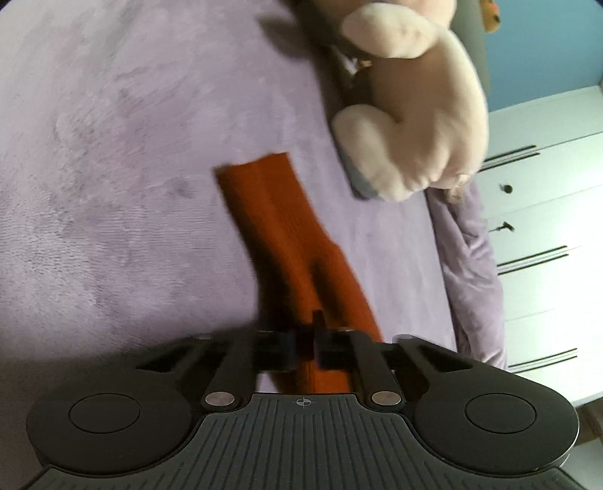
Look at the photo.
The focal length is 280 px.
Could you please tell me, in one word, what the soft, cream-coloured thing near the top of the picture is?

Toy

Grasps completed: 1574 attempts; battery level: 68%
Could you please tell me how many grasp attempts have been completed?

1574 grasp attempts have been completed.

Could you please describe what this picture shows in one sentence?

A black gripper is near a strip of red-orange cloth lying on a mauve textured cover, with a cream plush toy and white drawers beyond.

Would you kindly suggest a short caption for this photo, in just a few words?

Red-orange cloth on mauve fabric

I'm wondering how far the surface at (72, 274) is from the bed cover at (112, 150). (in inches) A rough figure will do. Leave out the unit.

2

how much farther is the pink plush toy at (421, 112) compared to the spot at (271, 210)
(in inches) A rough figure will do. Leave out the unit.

4

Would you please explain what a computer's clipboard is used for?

It temporarily holds copied or cut content so that it can be pasted elsewhere.

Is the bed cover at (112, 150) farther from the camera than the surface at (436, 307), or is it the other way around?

surface at (436, 307)

